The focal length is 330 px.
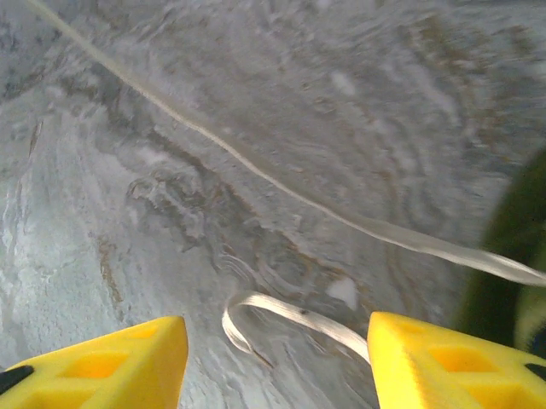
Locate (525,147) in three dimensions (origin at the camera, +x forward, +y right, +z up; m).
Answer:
(0.225, 0.172, 0.039)

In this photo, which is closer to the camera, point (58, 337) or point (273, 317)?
point (273, 317)

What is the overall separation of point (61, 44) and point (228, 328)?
476 mm

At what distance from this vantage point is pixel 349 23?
1.041 ft

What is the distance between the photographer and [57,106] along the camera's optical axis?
16.33 inches

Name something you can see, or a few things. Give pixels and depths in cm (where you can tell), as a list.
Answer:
- shoe [517,247]: 17.3 cm
- taut lace strand [256,172]

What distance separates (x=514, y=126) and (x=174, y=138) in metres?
0.286

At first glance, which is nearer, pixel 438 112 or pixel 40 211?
pixel 438 112

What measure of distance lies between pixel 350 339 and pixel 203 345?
106 millimetres

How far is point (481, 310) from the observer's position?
0.538 feet

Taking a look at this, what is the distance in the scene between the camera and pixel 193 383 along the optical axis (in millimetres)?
234

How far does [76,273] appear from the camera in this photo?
30.4 centimetres

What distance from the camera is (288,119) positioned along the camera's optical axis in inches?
11.65

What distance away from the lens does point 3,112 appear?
44.8cm

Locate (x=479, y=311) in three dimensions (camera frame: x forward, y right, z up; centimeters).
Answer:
(16.4, 10.2, -5.3)

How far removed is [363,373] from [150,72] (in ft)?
1.212

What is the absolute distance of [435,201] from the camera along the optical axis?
0.230m

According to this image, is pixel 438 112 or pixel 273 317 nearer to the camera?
pixel 273 317
